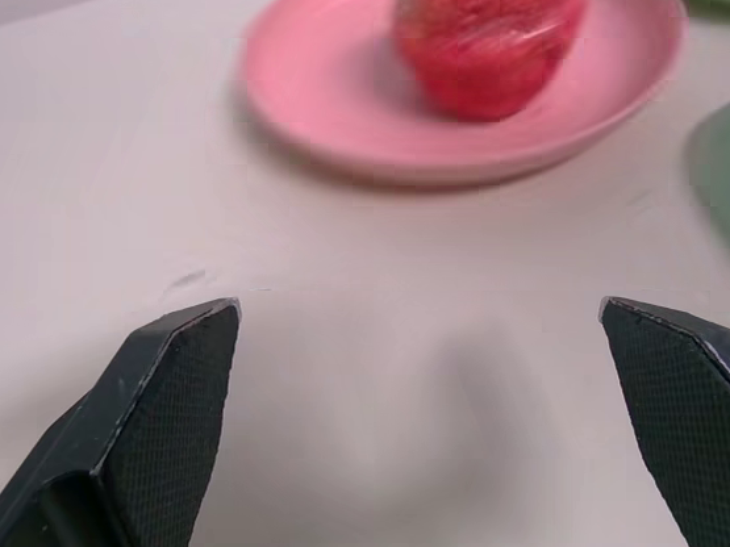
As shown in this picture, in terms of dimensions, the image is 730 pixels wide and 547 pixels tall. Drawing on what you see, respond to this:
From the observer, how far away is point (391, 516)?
126mm

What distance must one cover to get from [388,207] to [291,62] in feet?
0.357

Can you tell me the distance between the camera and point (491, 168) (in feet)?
0.616

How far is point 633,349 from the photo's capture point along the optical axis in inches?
3.48

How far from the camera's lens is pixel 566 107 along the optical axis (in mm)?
211

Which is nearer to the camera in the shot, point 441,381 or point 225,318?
point 225,318

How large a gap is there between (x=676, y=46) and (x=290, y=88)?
0.539 ft

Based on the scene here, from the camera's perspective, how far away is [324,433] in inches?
5.52

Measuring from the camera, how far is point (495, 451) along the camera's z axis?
0.132 metres

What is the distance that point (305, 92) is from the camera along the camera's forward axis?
243 mm

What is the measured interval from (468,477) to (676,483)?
0.195 feet

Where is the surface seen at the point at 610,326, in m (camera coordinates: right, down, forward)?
(0.047, 0.010, 0.097)

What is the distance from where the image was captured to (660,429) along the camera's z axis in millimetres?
80

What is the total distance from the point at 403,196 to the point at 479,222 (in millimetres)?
32

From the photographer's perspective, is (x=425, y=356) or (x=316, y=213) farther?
(x=316, y=213)

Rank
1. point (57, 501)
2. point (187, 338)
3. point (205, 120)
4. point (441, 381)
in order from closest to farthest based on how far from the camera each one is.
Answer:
point (57, 501) → point (187, 338) → point (441, 381) → point (205, 120)

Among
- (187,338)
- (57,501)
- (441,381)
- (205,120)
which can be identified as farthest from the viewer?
(205,120)

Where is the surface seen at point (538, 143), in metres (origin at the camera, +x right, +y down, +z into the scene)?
(0.068, -0.051, 0.201)

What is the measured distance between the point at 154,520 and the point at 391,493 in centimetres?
7.6

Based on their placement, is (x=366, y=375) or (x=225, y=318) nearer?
(x=225, y=318)

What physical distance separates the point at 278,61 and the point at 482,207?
0.134 m

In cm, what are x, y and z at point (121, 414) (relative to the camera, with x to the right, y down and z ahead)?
(-2.9, 1.7, 6.2)

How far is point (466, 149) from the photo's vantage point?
8.16 inches
